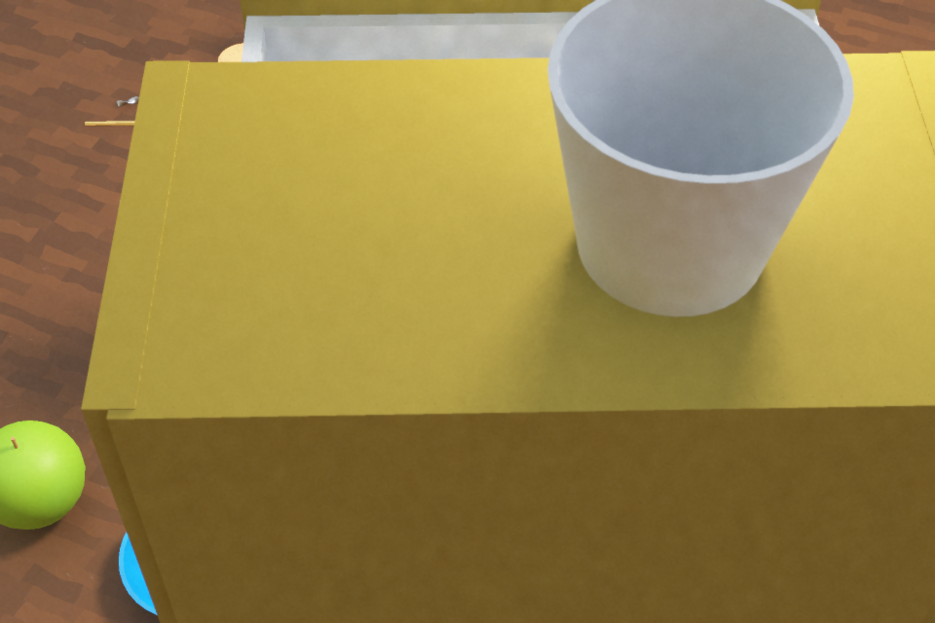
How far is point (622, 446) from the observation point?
0.450 m

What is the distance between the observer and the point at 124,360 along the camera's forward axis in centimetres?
44.6

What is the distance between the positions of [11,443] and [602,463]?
0.581 metres

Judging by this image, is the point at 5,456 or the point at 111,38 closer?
the point at 5,456

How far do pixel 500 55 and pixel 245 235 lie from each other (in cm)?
20.0

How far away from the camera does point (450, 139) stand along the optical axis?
1.676ft

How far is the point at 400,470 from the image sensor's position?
0.459 meters

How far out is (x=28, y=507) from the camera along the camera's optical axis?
0.917 metres

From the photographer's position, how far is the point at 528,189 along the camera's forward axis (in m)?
0.495

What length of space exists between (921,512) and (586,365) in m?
0.138

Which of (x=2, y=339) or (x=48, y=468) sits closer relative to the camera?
(x=48, y=468)

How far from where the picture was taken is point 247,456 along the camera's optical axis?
17.71 inches

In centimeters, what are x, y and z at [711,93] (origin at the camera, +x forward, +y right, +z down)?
(46.9, 8.2, -7.3)

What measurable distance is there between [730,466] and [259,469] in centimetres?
15.5

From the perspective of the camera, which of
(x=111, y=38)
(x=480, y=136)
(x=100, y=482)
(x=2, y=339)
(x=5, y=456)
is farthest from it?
(x=111, y=38)

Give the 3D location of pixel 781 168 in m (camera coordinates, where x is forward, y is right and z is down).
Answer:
(0.394, 0.089, -0.040)

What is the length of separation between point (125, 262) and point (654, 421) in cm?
18.5

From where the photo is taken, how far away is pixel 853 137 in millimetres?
512

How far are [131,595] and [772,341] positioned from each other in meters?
0.575

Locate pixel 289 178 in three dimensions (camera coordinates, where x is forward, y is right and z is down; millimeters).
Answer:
(498, -63, -47)

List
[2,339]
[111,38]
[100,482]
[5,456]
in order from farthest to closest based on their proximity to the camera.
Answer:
[111,38] → [2,339] → [100,482] → [5,456]

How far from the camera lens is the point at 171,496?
0.468 m
